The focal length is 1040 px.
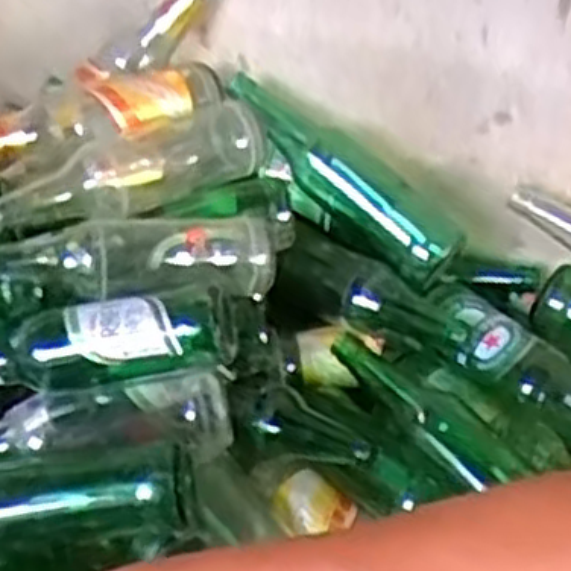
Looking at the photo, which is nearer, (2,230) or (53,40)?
(2,230)

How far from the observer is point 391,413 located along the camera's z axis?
863mm

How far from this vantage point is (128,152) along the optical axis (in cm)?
91.0

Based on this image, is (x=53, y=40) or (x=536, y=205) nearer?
(x=536, y=205)

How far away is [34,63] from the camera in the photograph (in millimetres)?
1079

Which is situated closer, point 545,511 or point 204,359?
point 545,511

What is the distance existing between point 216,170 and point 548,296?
31.2 cm

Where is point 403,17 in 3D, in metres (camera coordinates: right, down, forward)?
(0.098, -0.221, 0.859)

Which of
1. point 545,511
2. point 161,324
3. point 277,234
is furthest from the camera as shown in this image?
point 277,234

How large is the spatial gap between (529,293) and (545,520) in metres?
0.660

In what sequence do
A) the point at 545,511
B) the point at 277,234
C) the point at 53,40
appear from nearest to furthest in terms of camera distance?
the point at 545,511 < the point at 277,234 < the point at 53,40

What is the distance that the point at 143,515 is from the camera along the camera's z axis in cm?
74.2

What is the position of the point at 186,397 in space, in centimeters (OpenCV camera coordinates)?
(-8.1, 9.2, 85.5)

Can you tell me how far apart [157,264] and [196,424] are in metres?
0.148

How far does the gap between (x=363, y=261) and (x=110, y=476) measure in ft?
0.934

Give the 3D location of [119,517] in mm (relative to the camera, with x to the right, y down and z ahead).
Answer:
(-119, 166, 747)

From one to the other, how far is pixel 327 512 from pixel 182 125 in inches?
13.89

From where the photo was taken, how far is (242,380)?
0.883 meters

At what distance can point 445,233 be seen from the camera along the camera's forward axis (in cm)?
90.6

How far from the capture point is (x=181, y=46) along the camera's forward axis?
0.991 metres

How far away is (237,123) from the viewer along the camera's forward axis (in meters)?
0.892

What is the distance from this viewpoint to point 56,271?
2.740 ft

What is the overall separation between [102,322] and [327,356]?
218mm
